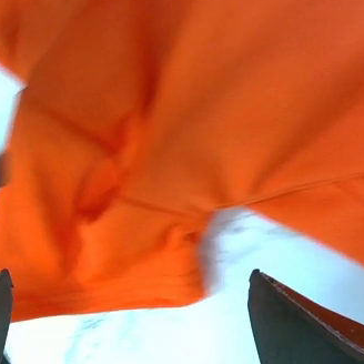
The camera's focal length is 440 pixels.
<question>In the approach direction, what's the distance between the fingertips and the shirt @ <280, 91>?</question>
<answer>roughly 8.5 cm</answer>
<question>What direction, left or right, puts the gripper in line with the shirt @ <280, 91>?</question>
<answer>right</answer>
